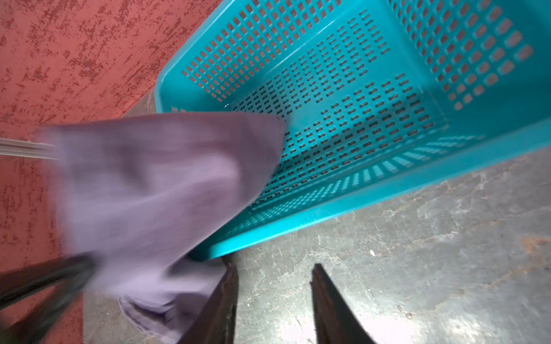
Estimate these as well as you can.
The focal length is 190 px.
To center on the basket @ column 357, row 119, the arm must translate right.
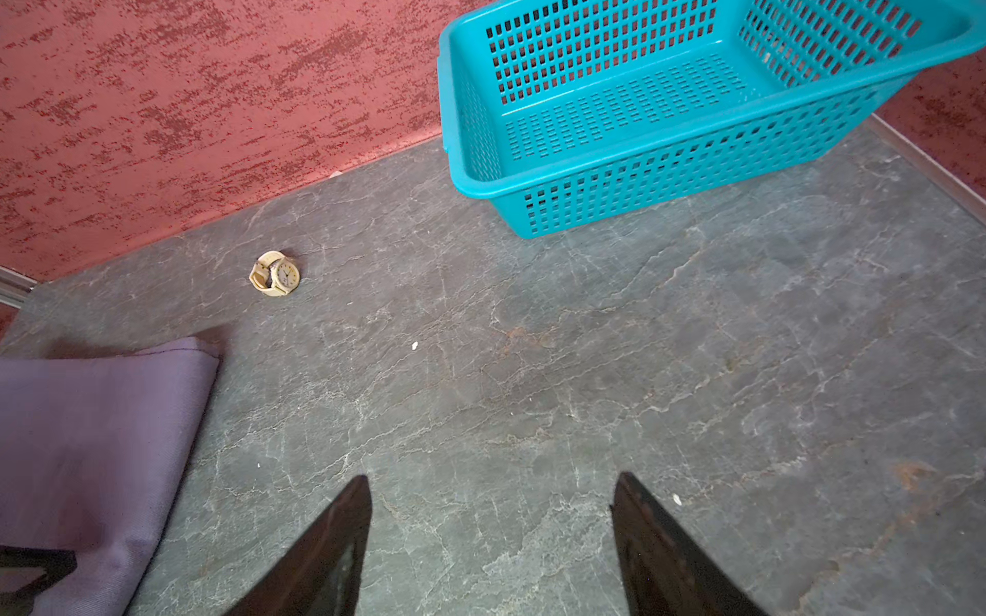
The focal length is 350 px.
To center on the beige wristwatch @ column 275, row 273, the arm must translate left.
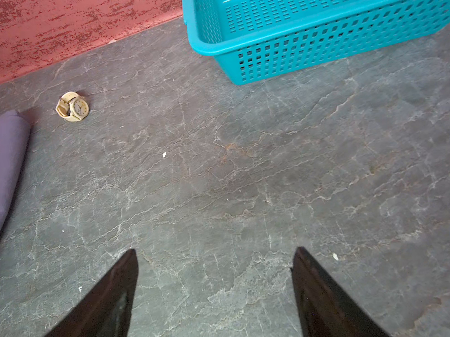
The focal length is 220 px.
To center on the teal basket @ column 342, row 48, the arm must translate right.
